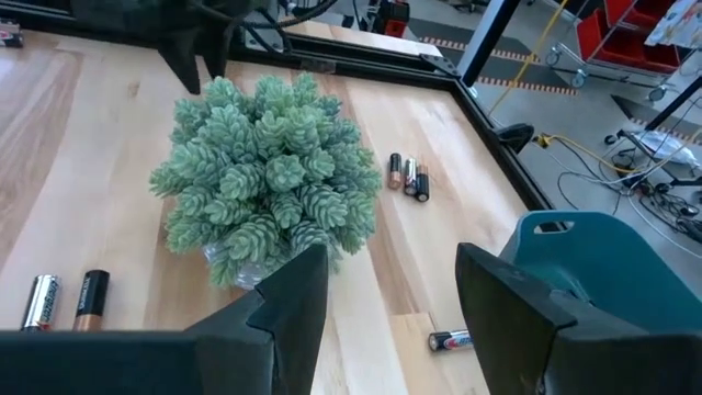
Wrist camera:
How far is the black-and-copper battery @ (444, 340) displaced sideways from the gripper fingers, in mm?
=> Roughly 59 millimeters to the right.
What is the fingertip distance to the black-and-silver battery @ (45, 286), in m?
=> It measures 0.239 meters.
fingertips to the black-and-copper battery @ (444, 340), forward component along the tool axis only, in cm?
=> 12.4 centimeters from the fingertips.
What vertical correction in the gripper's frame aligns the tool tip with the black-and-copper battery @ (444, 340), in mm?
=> Move the gripper 143 millimeters down.
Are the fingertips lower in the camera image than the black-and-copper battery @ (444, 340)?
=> No.
